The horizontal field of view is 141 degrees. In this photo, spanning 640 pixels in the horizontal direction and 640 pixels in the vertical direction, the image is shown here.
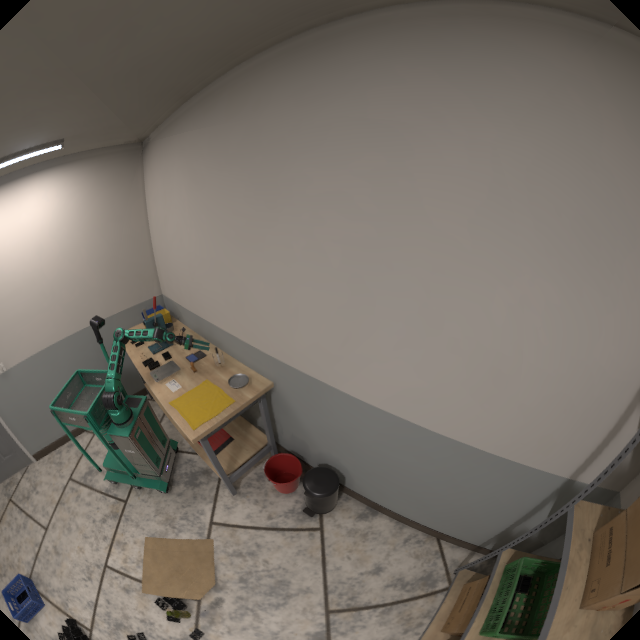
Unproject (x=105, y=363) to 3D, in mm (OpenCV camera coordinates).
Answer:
(-2321, 471, 2115)

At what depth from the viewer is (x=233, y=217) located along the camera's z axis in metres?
1.286

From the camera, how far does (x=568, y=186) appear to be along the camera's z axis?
40.6 cm

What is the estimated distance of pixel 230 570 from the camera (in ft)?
3.629

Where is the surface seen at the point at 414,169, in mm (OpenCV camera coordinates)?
(294, -468, 679)

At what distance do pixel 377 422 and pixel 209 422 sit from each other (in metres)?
0.923

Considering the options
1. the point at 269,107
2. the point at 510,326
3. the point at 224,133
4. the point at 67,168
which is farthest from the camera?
the point at 67,168

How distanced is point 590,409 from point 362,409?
105.0 centimetres

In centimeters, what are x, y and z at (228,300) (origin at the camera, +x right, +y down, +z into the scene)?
(-59.9, -12.8, 162.8)

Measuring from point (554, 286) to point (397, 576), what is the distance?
6.224 feet

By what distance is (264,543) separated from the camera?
4.377 feet

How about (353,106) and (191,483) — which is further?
(191,483)

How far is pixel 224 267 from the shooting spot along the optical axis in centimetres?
151.5

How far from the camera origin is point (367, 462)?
1.403 metres

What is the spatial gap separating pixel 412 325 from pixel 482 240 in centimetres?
39.5

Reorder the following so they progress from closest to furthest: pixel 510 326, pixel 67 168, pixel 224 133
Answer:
1. pixel 510 326
2. pixel 224 133
3. pixel 67 168

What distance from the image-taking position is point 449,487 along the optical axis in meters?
1.072

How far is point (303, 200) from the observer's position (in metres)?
0.979

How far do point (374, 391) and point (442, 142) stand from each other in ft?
3.374

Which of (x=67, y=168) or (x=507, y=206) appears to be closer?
(x=507, y=206)

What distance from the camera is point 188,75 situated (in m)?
0.819

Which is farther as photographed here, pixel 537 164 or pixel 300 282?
pixel 300 282

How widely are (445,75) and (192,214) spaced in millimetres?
1656
